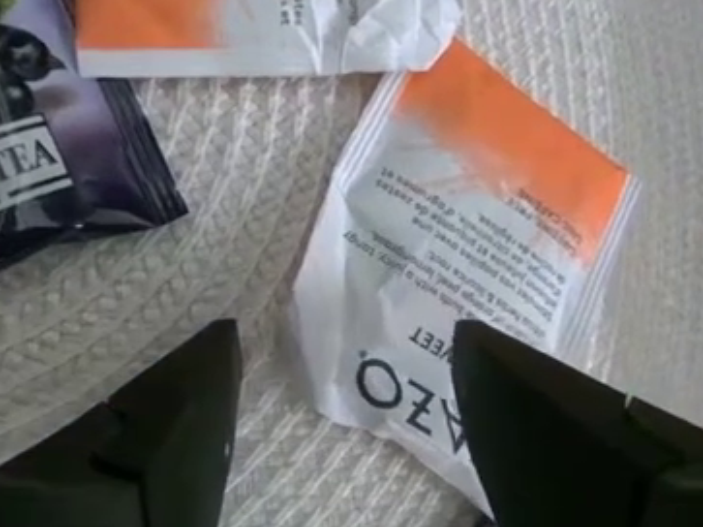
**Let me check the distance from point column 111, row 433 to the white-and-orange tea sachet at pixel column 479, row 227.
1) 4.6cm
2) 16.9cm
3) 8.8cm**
3)

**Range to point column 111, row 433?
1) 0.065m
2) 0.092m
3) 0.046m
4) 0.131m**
1)

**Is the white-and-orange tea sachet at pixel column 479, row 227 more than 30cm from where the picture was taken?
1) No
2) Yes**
1)

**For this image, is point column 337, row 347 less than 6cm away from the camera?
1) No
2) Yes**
1)

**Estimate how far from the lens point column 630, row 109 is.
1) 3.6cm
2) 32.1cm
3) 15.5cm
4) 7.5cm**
3)

